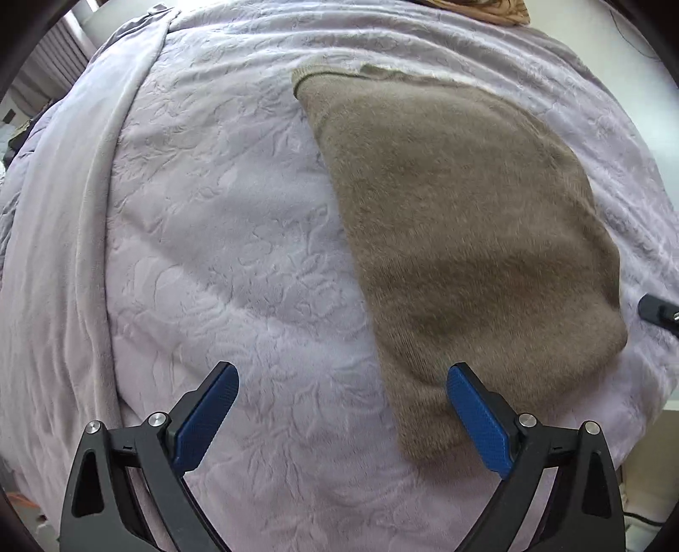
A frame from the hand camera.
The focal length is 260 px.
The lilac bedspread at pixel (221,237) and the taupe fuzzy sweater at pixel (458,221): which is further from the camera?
The lilac bedspread.
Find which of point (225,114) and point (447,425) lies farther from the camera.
Point (225,114).
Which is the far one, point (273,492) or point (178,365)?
Point (178,365).
